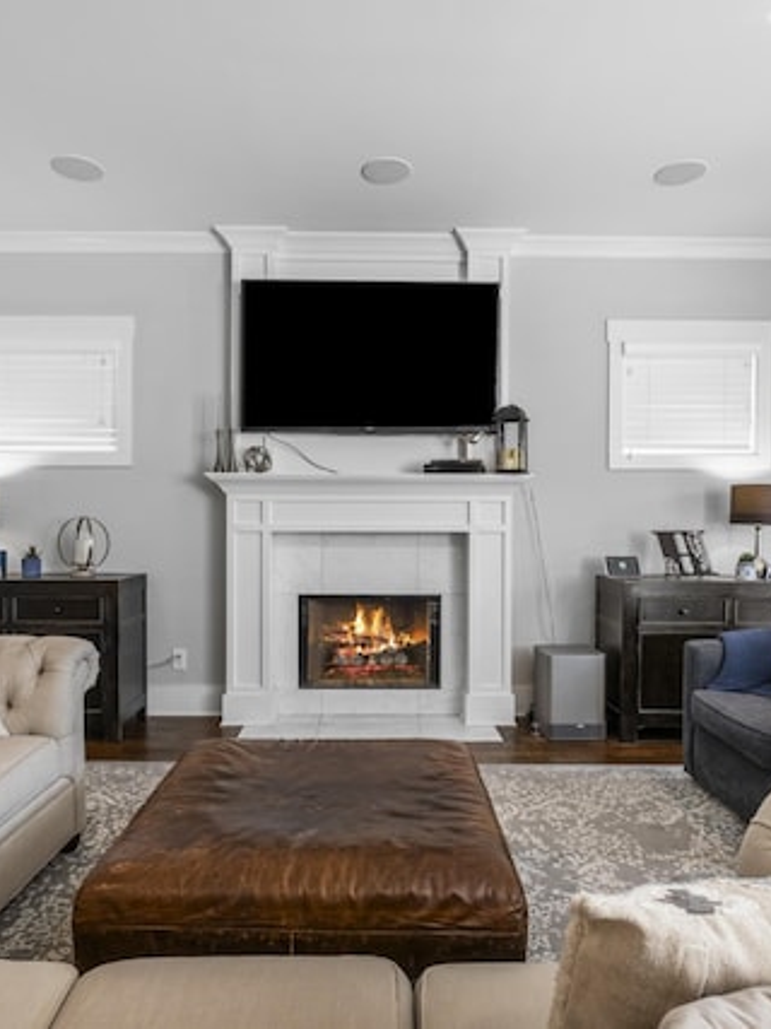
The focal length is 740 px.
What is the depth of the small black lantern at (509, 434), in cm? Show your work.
Edges: (511, 403), (511, 473)
True size: about 40.8 cm
Size in pixels = 473 - 403 = 70 px
Depth = focal length * true size / size in pixels = 740 * 40.8 / 70 = 431.3 cm
